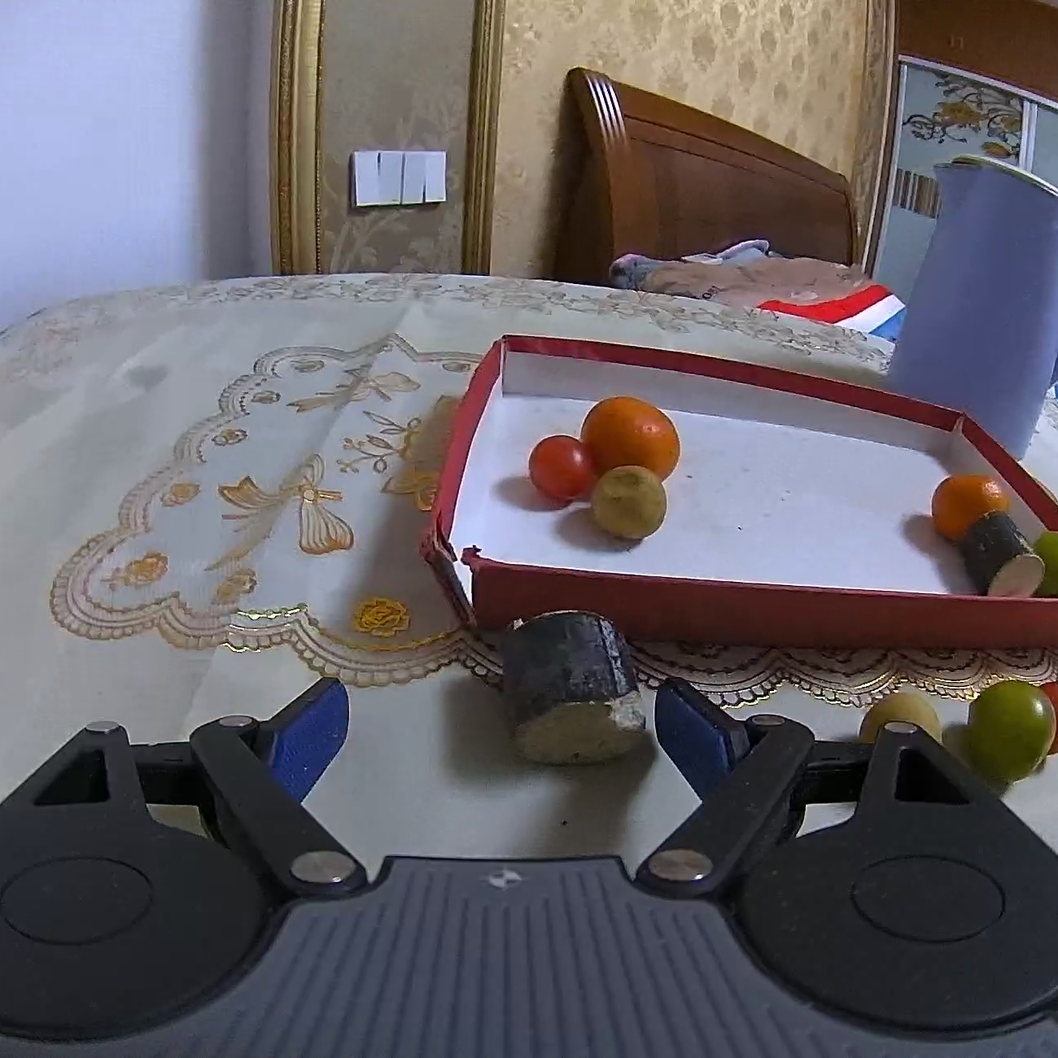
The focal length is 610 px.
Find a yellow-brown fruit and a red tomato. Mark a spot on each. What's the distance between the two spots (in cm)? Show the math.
Yellow-brown fruit: at (631, 503), depth ≈ 22.2 cm
Red tomato: at (561, 466), depth ≈ 24.2 cm
Difference in the image plane ≈ 2.8 cm
Depth difference = 24.2 − 22.2 = 2.0 cm
Distance = √(difference in the image plane² + depth difference²) = √(2.8² + 2.0²) = 3.4 cm
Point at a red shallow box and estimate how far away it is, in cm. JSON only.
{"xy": [751, 605], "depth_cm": 17.2}
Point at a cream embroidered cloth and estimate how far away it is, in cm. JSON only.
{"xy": [141, 455], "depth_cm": 26.8}
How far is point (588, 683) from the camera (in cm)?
14.0
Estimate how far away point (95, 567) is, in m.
0.20
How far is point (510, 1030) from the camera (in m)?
0.04
